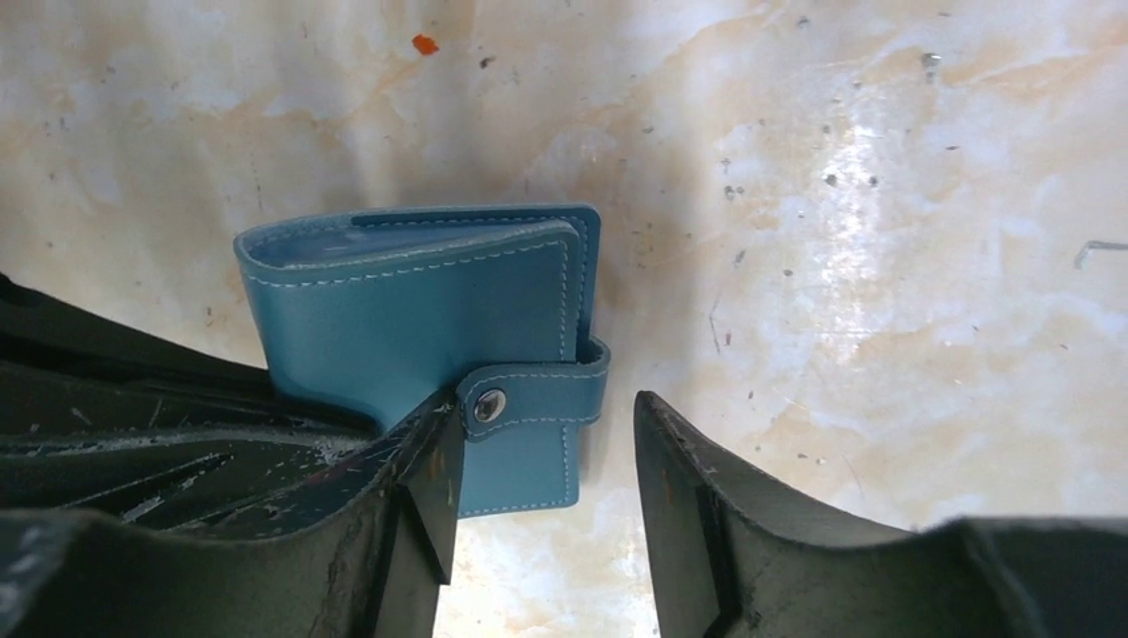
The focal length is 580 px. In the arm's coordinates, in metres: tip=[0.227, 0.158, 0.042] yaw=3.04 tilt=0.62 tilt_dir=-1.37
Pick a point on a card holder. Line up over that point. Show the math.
Card holder: at (413, 299)
Spot straight below the gripper: (550, 400)
Offset right in the image: about -0.027 m
Offset up in the image: about 0.030 m
Image right, in the arm's axes = (cos(yaw), sin(yaw)) = (cos(3.04), sin(3.04)) = (-0.995, 0.101)
Image up, in the arm's axes = (-sin(yaw), cos(yaw)) = (-0.101, -0.995)
Move = offset right * image right + offset up * image up = -0.027 * (-0.995, 0.101) + 0.030 * (-0.101, -0.995) = (0.024, -0.033) m
Goal = tip + move = (0.227, 0.158) + (0.024, -0.033) = (0.251, 0.125) m
Distance to move = sqrt(0.024^2 + (-0.033)^2) = 0.041 m
Already lined up (within 0.02 m)? 0.041 >= 0.02, so no
